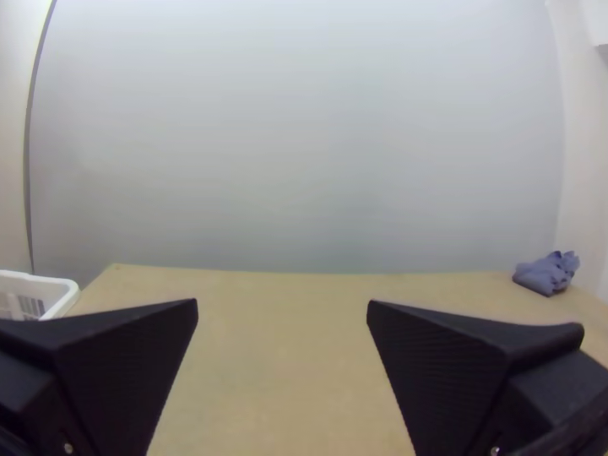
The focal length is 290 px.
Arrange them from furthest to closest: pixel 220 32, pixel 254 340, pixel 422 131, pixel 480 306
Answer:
pixel 422 131, pixel 220 32, pixel 480 306, pixel 254 340

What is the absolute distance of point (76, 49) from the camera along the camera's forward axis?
1.570 ft

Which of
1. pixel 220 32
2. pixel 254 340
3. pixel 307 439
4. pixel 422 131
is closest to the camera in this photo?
pixel 307 439

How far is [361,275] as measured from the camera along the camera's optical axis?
1.960ft

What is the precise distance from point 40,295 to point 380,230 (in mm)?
768

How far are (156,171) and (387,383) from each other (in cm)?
61.4

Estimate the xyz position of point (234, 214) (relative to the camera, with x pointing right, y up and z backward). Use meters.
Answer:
(-0.159, 0.032, -0.652)

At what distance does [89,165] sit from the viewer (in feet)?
1.830

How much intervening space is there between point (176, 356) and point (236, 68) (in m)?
0.653

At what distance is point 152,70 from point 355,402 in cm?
73.8

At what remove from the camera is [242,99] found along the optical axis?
1.973ft

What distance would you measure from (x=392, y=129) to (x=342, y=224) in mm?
271

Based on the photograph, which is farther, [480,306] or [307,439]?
[480,306]

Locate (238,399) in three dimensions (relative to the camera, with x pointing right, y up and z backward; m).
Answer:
(-0.059, -0.160, -0.234)

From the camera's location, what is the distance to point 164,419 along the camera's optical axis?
0.626ft

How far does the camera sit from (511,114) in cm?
74.3

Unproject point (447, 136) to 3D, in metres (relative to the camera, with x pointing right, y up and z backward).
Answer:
(0.401, 0.253, -0.713)

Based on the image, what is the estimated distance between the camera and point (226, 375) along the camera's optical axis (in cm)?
26.6

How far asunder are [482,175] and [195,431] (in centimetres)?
91.9

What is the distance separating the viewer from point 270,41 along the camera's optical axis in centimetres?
58.2

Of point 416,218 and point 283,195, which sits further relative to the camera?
point 416,218

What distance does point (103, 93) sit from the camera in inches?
20.79
